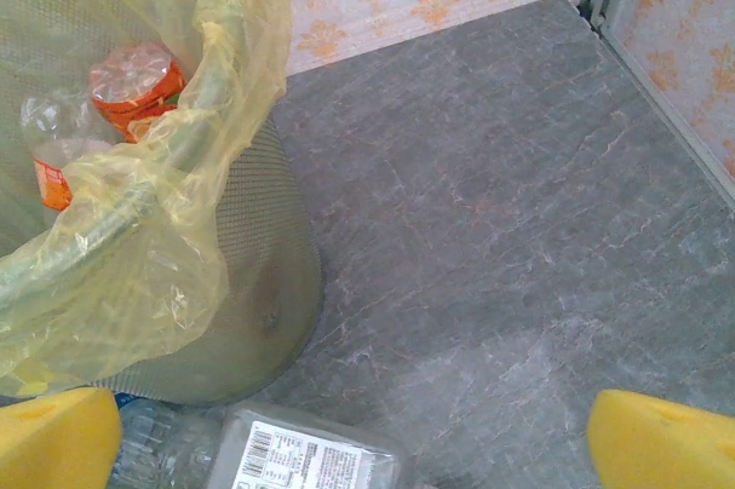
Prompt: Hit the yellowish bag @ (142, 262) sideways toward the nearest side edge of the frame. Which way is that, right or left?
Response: left

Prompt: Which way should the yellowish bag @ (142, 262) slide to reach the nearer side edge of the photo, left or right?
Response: left

